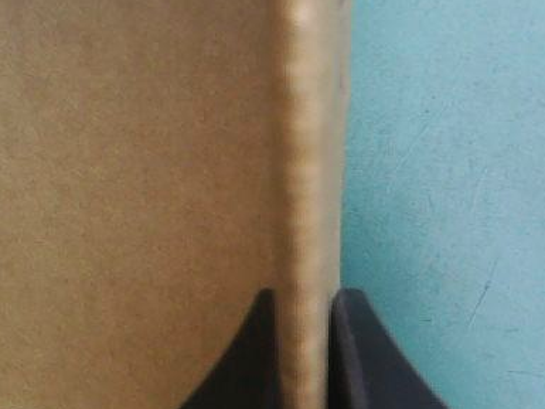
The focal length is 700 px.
Can you see whether the surface at 121,170 or the surface at 391,166 is farther from the camera?
(A) the surface at 121,170 (B) the surface at 391,166
(B)
I want the depth gap: how far behind the surface at 106,395 is the surface at 423,227?
(A) 18.1 cm (B) 38.8 cm
(A)
Find the distance between the surface at 494,45 and the camera.
(A) 71.4 cm (B) 124.8 cm (C) 23.4 cm (D) 40.8 cm
(D)
